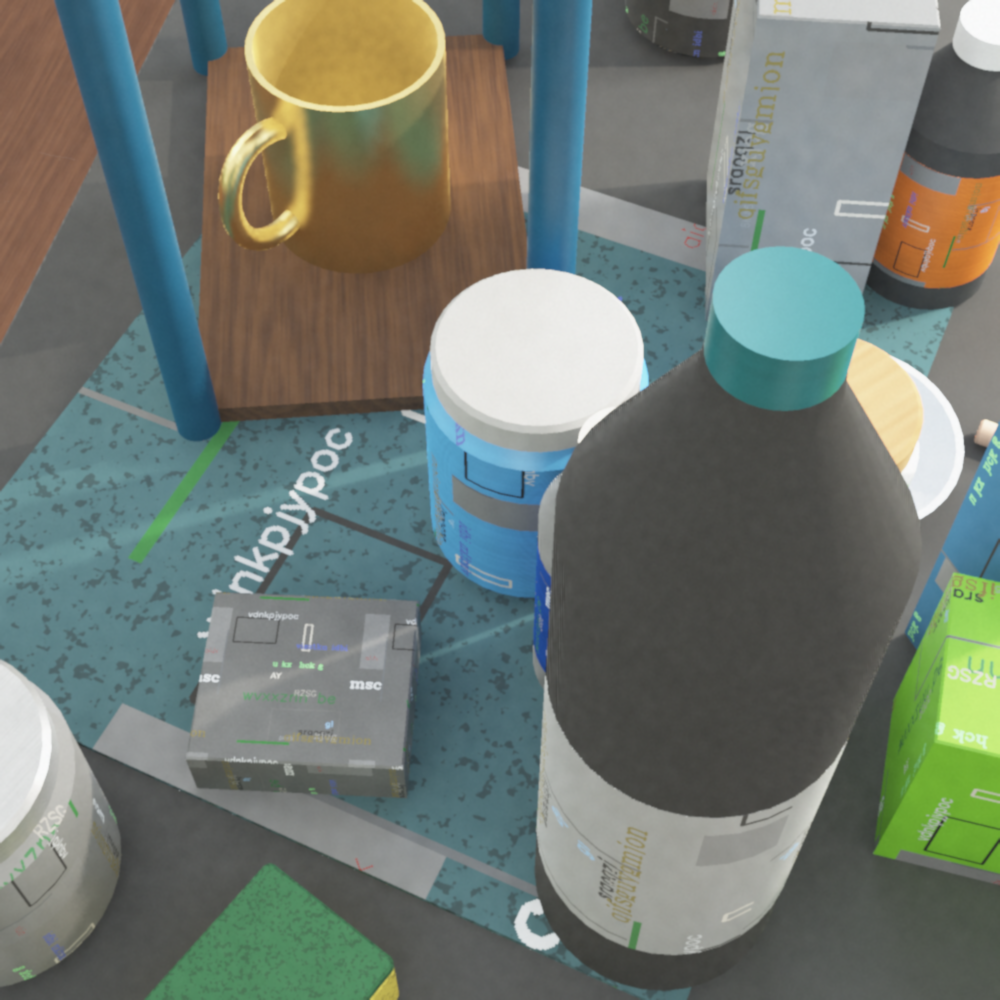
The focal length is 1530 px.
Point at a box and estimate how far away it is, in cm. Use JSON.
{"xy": [307, 695], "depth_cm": 57.0}
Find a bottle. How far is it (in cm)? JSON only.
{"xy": [714, 627], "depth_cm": 33.9}
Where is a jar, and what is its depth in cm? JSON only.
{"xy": [517, 409], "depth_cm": 53.6}
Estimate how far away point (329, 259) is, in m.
0.707
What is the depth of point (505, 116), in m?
0.773
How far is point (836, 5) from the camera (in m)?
0.571
